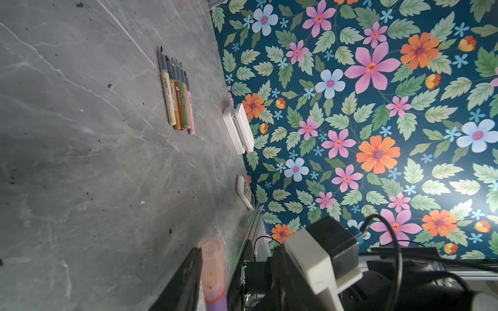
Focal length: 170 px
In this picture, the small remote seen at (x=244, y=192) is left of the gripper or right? Right.
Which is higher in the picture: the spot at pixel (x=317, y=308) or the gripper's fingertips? The gripper's fingertips.
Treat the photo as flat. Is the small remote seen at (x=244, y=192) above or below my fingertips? Above.
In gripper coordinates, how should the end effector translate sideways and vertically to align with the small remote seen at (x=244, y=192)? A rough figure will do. Right 1 in, down 9 in.
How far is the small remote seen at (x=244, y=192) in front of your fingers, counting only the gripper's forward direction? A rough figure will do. Around 15 in.
